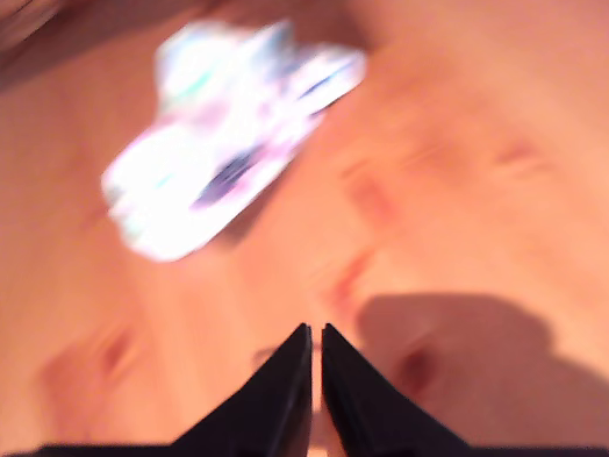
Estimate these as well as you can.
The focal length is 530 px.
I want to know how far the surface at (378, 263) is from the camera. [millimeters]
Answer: Around 308 millimeters
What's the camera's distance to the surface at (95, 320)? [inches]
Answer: Around 13.8 inches
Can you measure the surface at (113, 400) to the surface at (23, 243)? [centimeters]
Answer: Around 15.4 centimeters
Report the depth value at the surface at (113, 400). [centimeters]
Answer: Around 32.1 centimeters
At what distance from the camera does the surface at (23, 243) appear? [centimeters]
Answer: Around 40.0 centimeters
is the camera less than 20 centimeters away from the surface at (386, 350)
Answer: No
